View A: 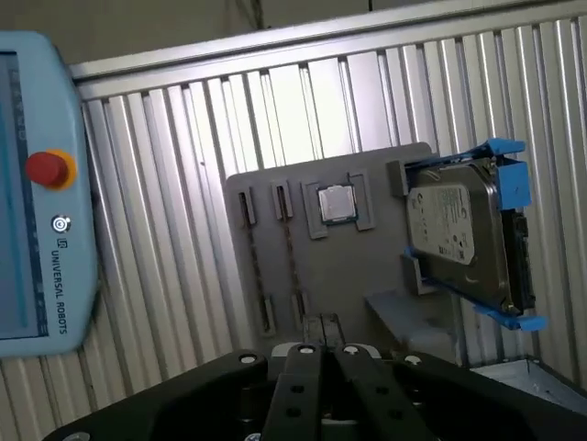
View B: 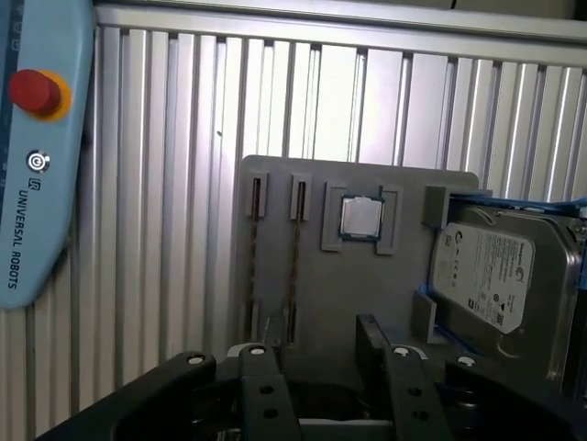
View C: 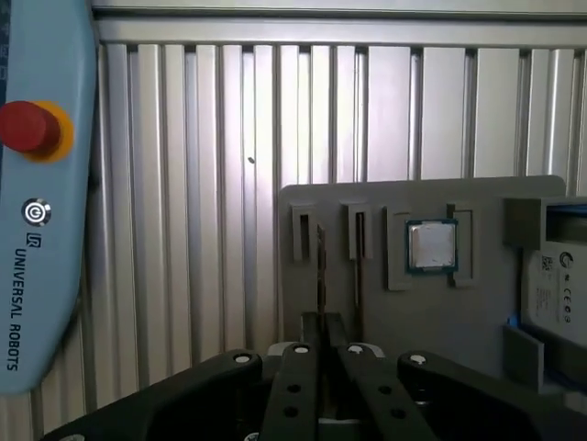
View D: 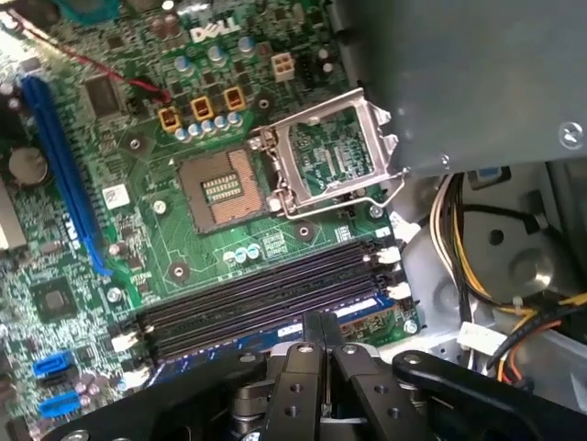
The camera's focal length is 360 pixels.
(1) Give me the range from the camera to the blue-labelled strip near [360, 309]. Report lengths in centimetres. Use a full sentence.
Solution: The camera sees the blue-labelled strip near [360, 309] at a depth of 18.6 centimeters.
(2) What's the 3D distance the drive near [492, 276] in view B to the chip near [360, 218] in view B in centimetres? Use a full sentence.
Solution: In the real scene, the drive near [492, 276] in view B and the chip near [360, 218] in view B are separated by 10.8 centimeters, point to point.
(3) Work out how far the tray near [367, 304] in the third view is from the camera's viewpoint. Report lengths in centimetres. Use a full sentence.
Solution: The depth of the tray near [367, 304] in the third view is 25.7 centimeters.
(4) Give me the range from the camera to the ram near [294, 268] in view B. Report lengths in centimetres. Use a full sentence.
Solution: Relative to the camera, the ram near [294, 268] in view B sits at a depth of 31.2 centimeters.
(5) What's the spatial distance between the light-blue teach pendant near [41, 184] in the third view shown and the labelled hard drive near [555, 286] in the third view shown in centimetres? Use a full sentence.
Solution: The estimated distance from the labelled hard drive near [555, 286] in the third view shown to the light-blue teach pendant near [41, 184] in the third view shown is 32.5 centimeters.
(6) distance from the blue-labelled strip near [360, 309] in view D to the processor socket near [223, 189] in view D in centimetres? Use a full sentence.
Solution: The segment joining the blue-labelled strip near [360, 309] in view D and the processor socket near [223, 189] in view D has a length of 9.8 centimeters.
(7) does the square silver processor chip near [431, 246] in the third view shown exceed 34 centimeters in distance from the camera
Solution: No.
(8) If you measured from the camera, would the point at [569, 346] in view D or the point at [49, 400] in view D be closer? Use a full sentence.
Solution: Of the point at [569, 346] in view D and the point at [49, 400] in view D, the one in front from the camera's view is the point at [569, 346] in view D.
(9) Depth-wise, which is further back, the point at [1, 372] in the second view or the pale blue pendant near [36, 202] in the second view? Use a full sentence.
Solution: For the point at [1, 372] in the second view versus the pale blue pendant near [36, 202] in the second view, the deeper object is the point at [1, 372] in the second view.
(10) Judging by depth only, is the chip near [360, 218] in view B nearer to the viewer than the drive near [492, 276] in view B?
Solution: No.
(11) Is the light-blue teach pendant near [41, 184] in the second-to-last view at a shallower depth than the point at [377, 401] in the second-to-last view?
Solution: No.
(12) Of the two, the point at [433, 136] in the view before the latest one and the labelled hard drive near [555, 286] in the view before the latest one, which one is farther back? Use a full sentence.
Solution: Comparing the point at [433, 136] in the view before the latest one with the labelled hard drive near [555, 286] in the view before the latest one, the object at greater depth is the point at [433, 136] in the view before the latest one.
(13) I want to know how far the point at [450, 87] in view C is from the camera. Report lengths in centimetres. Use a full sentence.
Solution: The estimated depth of the point at [450, 87] in view C from the camera is 25.6 centimeters.
